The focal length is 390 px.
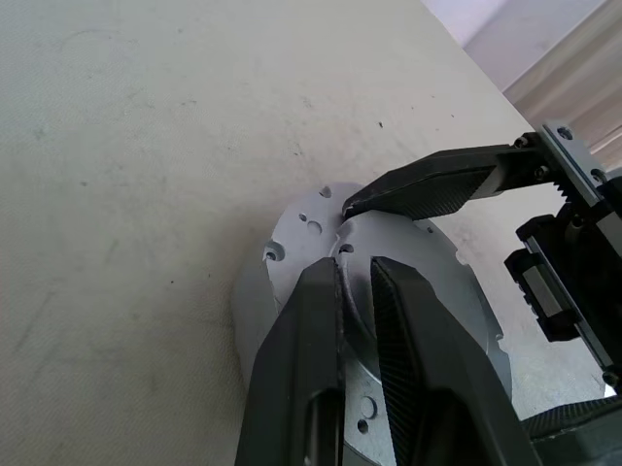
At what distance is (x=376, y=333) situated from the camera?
0.087 metres

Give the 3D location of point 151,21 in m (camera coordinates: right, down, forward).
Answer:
(-0.075, -0.100, 0.179)

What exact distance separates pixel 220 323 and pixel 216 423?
0.030 meters

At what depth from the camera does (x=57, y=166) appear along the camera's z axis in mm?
122

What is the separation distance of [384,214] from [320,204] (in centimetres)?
2.4

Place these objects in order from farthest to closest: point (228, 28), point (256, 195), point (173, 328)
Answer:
point (228, 28) → point (256, 195) → point (173, 328)

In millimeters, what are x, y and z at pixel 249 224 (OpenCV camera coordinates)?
(-24, -4, 152)

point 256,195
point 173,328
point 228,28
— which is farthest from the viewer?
point 228,28

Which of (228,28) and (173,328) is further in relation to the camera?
(228,28)

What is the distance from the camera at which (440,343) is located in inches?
2.60

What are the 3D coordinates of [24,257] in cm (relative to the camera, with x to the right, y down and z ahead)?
(-7.9, 0.6, 10.5)

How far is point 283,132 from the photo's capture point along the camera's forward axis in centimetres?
19.1

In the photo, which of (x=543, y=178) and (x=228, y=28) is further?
(x=228, y=28)

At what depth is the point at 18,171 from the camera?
0.115m

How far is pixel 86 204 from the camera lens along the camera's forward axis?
121 millimetres

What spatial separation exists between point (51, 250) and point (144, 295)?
0.029m

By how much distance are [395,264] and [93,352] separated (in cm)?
8.3

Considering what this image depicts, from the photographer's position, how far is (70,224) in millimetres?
116

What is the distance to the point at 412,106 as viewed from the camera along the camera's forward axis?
292 mm

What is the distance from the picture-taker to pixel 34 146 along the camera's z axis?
12.1cm

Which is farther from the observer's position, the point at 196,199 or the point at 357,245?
the point at 196,199

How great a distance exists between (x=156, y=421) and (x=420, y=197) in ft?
0.335

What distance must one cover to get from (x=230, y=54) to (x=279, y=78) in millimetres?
29
